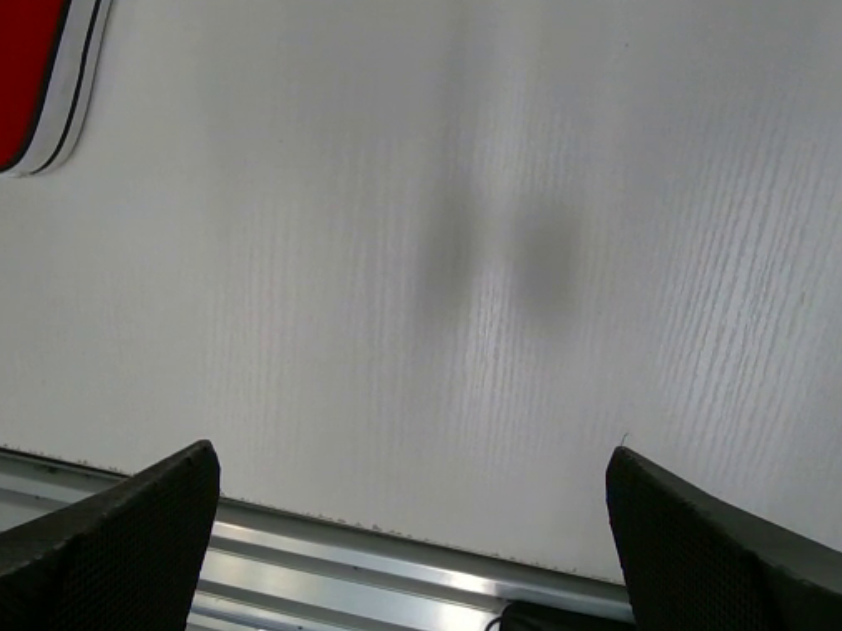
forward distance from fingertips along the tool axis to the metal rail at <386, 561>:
5.6 cm
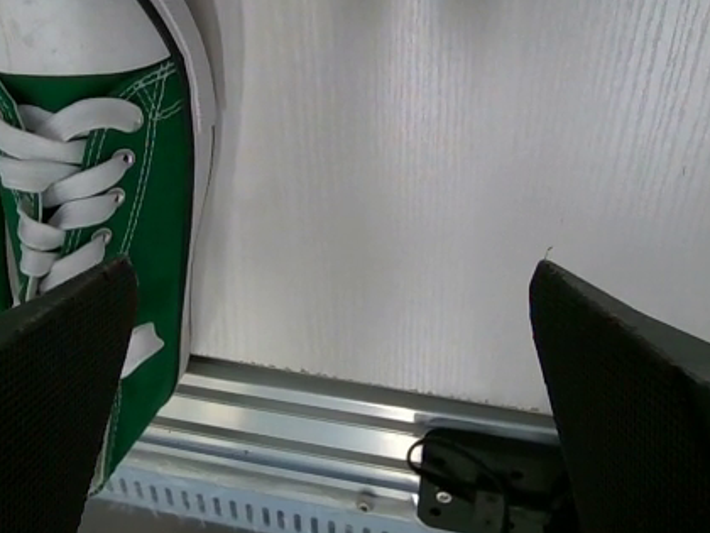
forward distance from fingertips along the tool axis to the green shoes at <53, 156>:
8.4 cm
